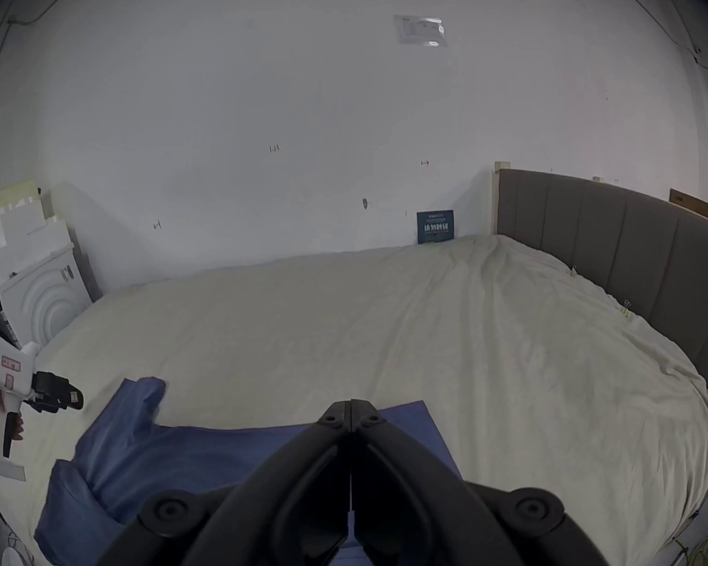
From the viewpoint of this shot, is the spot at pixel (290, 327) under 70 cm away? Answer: Yes
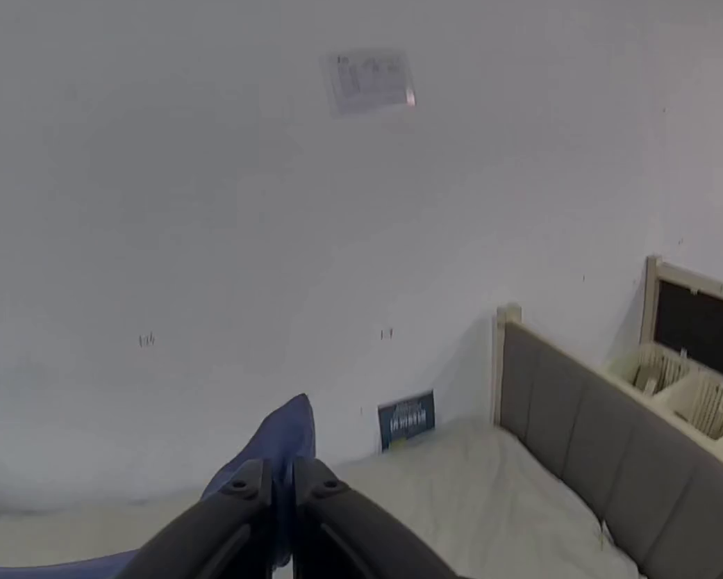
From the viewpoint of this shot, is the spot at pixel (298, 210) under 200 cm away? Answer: Yes
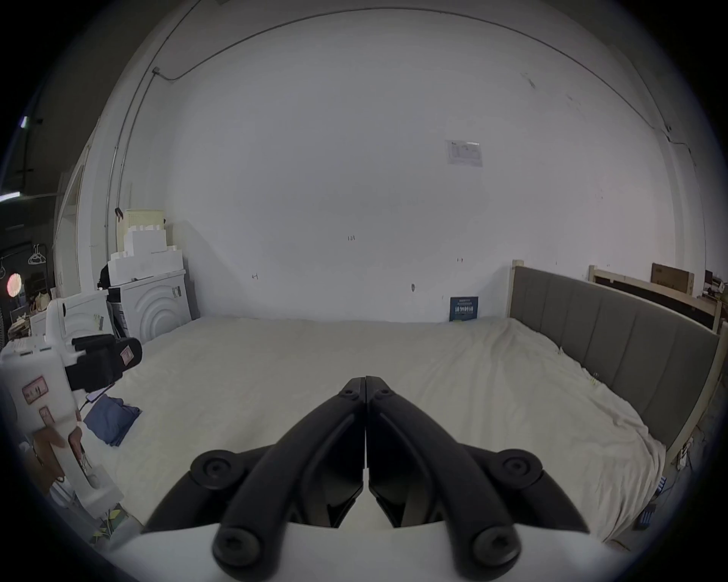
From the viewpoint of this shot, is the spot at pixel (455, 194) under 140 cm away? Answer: Yes
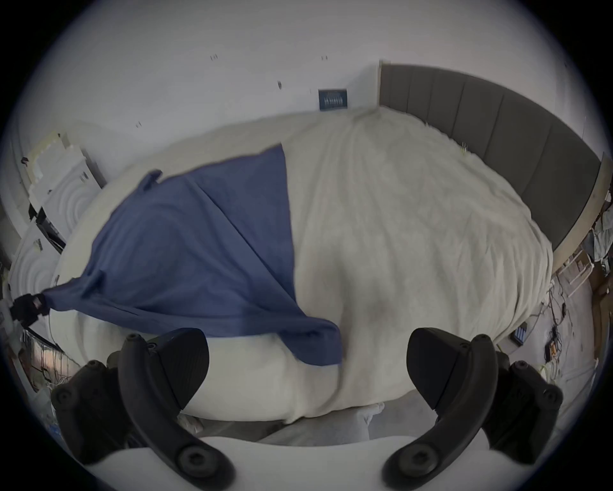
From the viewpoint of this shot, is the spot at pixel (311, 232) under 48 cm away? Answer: Yes
